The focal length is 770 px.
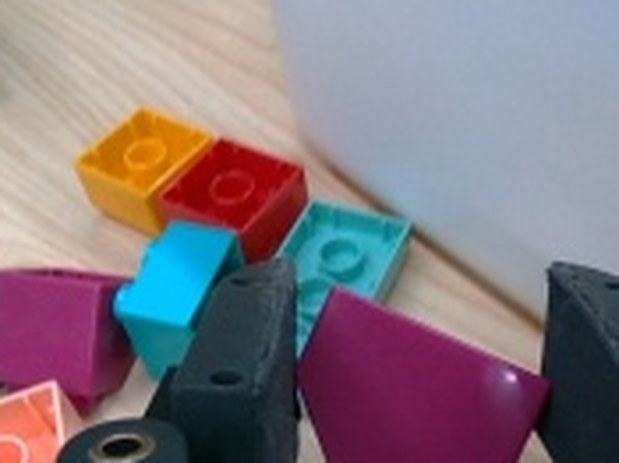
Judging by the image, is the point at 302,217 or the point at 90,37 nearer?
the point at 302,217

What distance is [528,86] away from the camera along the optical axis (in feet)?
0.50

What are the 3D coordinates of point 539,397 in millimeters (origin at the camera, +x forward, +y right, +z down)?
(93, 29, 21)

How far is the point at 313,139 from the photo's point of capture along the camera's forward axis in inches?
9.71

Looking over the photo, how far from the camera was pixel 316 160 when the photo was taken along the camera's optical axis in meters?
0.27

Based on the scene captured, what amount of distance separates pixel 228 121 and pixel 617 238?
0.544 feet

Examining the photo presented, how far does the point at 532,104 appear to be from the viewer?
154 mm

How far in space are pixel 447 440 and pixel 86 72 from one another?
26.4cm

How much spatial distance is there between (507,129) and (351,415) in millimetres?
91

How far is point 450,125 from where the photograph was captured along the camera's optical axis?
181 millimetres

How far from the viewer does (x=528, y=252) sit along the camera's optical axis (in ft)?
0.60

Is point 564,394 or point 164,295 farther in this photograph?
point 164,295

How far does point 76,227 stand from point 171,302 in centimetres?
8.1

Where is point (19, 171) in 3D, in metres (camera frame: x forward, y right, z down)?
(0.279, -0.101, -0.020)

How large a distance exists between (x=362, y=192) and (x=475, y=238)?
60mm

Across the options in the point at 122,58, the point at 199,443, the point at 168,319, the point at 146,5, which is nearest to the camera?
the point at 199,443

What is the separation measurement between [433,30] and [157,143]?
10.8cm

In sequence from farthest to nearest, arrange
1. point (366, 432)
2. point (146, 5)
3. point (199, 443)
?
point (146, 5), point (366, 432), point (199, 443)

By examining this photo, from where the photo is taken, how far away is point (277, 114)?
285 mm

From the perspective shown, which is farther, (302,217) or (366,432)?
(302,217)

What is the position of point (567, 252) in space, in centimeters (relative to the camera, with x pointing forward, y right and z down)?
(17.0, 5.8, 0.5)

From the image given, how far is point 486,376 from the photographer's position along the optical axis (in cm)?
9.3

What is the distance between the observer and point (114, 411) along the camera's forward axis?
204 mm
